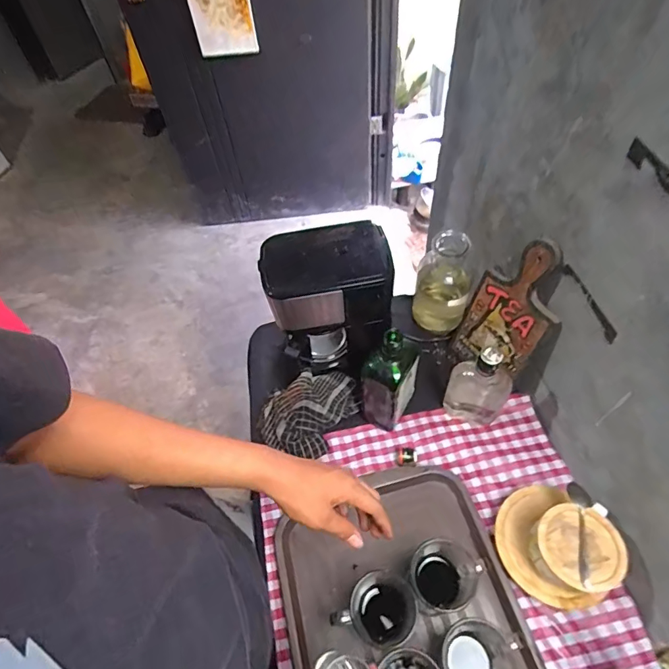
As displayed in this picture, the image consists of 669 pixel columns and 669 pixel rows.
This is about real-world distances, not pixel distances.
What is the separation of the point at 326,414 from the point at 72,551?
21.73 inches

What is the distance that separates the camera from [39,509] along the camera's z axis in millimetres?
204

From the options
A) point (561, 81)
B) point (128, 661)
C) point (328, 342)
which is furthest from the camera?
point (328, 342)

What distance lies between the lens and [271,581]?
64.1 centimetres

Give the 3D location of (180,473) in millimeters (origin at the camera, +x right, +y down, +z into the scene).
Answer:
(-145, 130, 410)

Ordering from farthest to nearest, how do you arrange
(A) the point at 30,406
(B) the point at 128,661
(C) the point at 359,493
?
(C) the point at 359,493
(A) the point at 30,406
(B) the point at 128,661

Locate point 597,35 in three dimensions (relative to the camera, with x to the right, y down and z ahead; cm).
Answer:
(29.2, -33.1, 48.3)

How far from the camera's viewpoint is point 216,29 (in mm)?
1707

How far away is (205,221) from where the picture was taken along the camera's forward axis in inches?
95.52

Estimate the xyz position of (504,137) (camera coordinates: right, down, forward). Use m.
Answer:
(0.282, -0.327, 0.725)

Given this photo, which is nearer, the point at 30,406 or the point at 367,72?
the point at 30,406

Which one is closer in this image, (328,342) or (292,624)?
(292,624)

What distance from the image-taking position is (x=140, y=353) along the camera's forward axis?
177.6 centimetres

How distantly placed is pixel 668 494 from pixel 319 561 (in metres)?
0.459

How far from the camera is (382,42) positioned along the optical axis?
1836 mm

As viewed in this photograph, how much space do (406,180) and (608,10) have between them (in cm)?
213.7

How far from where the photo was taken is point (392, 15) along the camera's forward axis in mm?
1805

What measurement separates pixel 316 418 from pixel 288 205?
181.5 cm

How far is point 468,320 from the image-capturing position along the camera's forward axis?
0.781 meters

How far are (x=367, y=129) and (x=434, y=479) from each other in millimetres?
1820

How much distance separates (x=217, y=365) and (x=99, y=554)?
161.8 cm

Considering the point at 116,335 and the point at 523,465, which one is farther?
the point at 116,335

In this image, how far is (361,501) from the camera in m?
0.465
